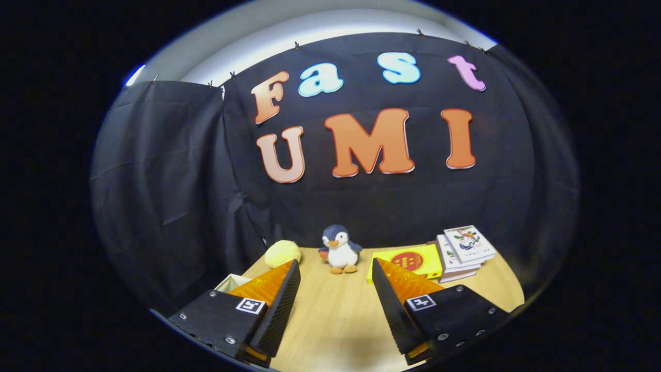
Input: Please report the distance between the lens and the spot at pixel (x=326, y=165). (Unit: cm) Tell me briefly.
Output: The spot at pixel (x=326, y=165) has a depth from the camera of 74.5 cm.
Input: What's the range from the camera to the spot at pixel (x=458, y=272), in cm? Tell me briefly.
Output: From the lens, the spot at pixel (x=458, y=272) is about 38.7 cm away.
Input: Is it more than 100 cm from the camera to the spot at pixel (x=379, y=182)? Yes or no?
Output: No
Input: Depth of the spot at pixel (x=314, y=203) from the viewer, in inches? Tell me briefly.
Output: Seen from the camera, the spot at pixel (x=314, y=203) lies at a depth of 33.1 in.
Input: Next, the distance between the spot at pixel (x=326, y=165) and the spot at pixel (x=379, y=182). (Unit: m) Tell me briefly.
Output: The distance from the spot at pixel (x=326, y=165) to the spot at pixel (x=379, y=182) is 0.249 m.
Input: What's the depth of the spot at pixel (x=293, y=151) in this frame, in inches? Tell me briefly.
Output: From the viewpoint of this photo, the spot at pixel (x=293, y=151) is 30.6 in away.
